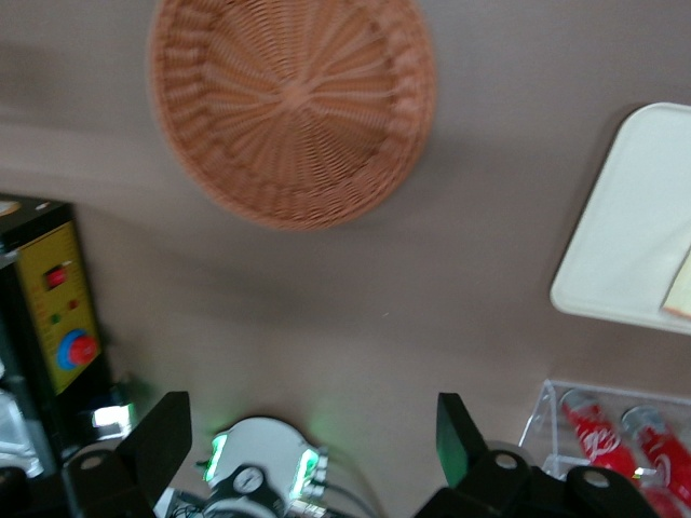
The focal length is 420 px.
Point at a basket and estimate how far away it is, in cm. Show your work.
Position in the image: (293, 97)
Opposite edges: (158, 114), (432, 114)
Apparent span = 432 - 158 = 274 px
Physical span ≈ 28.9 cm
Distance from the camera = focal length * physical span / apparent span = 420 * 28.9 / 274 = 44.3 cm
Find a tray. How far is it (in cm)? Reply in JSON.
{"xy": [637, 216], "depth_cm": 49.3}
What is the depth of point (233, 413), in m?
0.73
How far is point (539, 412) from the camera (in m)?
0.65
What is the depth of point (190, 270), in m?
0.60
